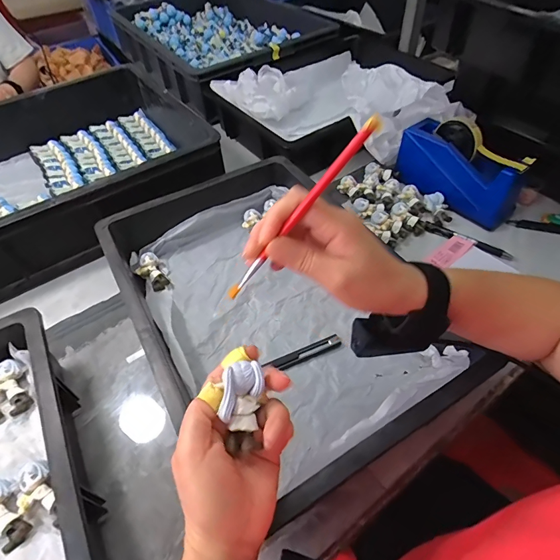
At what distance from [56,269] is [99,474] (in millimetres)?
340

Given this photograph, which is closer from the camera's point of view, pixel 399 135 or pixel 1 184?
pixel 399 135

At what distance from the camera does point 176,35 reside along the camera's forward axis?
1.00 meters

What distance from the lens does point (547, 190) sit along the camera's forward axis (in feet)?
1.80

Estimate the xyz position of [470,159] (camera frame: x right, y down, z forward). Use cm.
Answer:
(27.8, -17.6, 54.8)

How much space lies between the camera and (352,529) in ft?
1.19

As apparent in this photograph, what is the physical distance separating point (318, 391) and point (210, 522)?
234 millimetres

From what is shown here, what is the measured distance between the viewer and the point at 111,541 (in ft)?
1.19

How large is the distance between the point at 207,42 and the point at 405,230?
2.551ft

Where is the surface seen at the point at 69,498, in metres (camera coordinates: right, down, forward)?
(-0.171, 0.177, 0.304)

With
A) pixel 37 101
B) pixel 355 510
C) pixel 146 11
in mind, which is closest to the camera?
pixel 355 510

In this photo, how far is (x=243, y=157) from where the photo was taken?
2.570 feet

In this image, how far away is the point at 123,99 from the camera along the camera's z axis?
82.0 cm

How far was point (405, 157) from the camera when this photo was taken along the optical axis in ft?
2.06

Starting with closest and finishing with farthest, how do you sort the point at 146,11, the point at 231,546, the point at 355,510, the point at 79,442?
the point at 231,546 < the point at 355,510 < the point at 79,442 < the point at 146,11

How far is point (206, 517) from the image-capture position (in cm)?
22.4

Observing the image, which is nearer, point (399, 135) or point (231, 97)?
point (399, 135)

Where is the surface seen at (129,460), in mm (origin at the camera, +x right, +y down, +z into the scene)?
(-164, 197, 408)

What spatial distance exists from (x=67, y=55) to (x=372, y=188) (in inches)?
81.30

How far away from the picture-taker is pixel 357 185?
64.5 centimetres

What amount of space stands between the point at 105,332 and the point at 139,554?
0.27 meters

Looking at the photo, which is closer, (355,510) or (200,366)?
(355,510)

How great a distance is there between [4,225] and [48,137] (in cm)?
37.9
